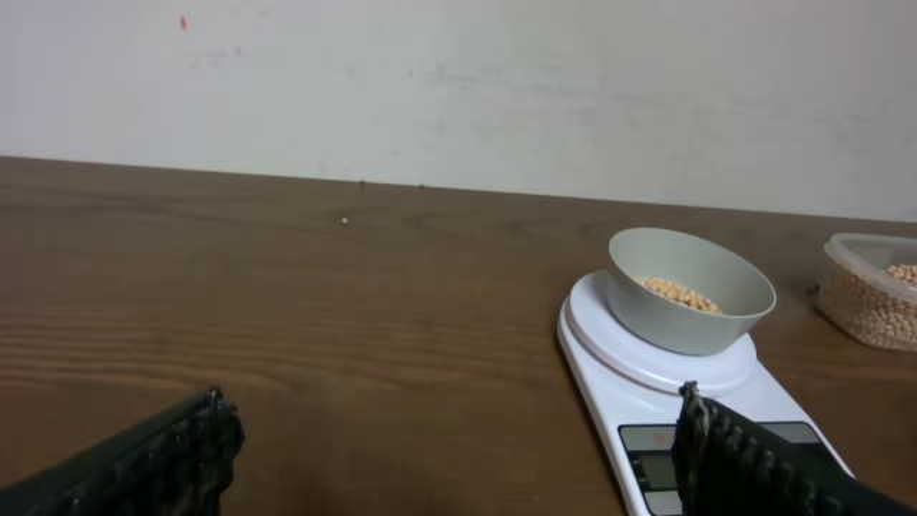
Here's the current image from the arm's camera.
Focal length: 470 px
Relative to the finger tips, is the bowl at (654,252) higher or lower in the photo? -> higher
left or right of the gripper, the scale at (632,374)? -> right
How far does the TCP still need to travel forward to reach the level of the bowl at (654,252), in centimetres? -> 28.6 centimetres
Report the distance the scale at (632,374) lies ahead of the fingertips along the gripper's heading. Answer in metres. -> 0.176 metres
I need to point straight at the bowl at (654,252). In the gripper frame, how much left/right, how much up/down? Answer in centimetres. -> right by 16.4 centimetres / down by 9.7 centimetres
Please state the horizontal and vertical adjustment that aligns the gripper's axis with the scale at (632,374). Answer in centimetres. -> right by 11.6 centimetres / down by 13.5 centimetres
